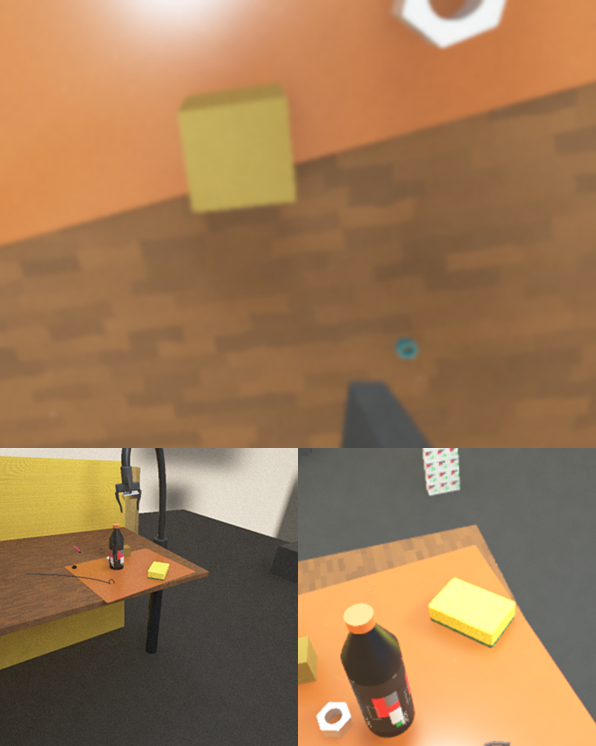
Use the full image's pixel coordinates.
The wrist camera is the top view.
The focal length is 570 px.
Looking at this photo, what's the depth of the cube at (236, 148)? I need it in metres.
Approx. 0.247 m.
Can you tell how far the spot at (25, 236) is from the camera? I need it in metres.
Approx. 0.298 m.
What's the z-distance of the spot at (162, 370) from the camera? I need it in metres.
Approx. 0.342 m.
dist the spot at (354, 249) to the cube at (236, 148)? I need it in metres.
Approx. 0.106 m.
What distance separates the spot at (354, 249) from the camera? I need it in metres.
Approx. 0.325 m.
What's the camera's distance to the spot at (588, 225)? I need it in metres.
Approx. 0.334 m.
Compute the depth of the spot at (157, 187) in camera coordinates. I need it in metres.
Approx. 0.297 m.
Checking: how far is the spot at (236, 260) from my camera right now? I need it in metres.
Approx. 0.320 m.
